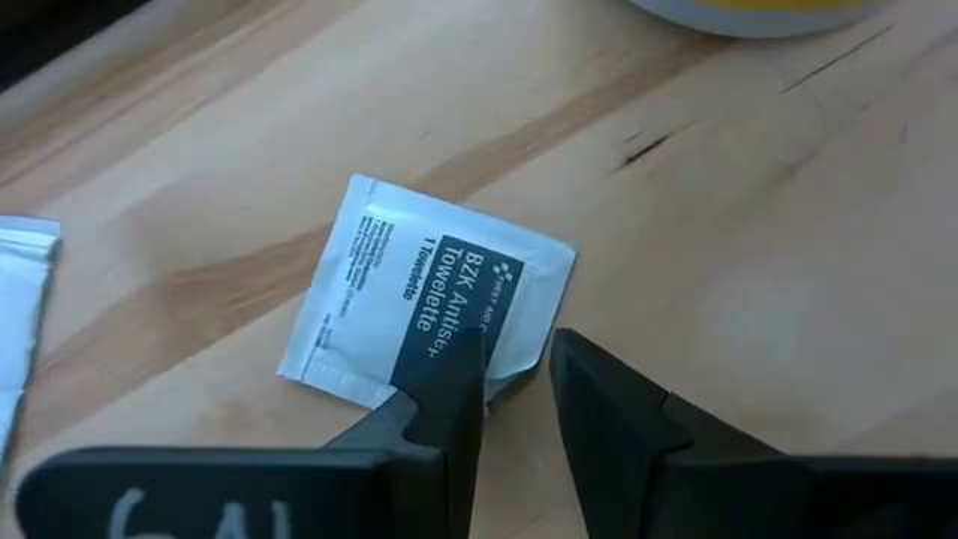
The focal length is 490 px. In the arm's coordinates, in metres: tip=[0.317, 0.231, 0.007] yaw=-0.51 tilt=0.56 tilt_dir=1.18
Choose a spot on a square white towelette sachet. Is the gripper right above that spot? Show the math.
Square white towelette sachet: at (427, 292)
Where the gripper would land: (527, 358)
Offset right in the image ≈ -0.023 m
Offset up in the image ≈ 0.015 m
Image right, in the arm's axes = (cos(yaw), sin(yaw)) = (cos(-0.51), sin(-0.51)) = (0.873, -0.488)
Image up, in the arm's axes = (-sin(yaw), cos(yaw)) = (0.488, 0.873)
Move = offset right × image right + offset up × image up = -0.023 × (0.873, -0.488) + 0.015 × (0.488, 0.873) = (-0.013, 0.024) m
Goal = tip + move = (0.317, 0.231) + (-0.013, 0.024) = (0.304, 0.255) m
Distance to move = √((-0.013)² + 0.024²) = 0.027 m
Lined up (within 0.02 m)? 0.027 ≥ 0.02, so no
